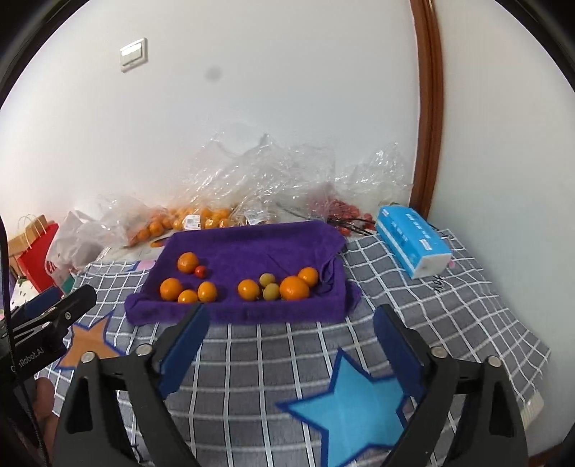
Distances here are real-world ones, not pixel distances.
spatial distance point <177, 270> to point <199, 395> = 25 cm
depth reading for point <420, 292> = 31 cm
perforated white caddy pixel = Perforated white caddy not visible
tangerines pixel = <171, 288>
